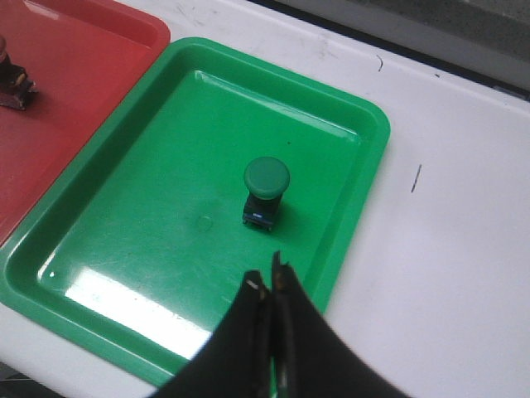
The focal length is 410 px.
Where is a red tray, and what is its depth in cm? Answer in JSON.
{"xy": [85, 50], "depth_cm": 47.5}
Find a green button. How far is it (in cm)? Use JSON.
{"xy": [267, 177], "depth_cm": 33.0}
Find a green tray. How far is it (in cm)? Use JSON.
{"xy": [129, 259], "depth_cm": 36.3}
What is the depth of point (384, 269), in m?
0.381
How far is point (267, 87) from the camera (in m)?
0.459
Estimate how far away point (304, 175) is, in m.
0.422
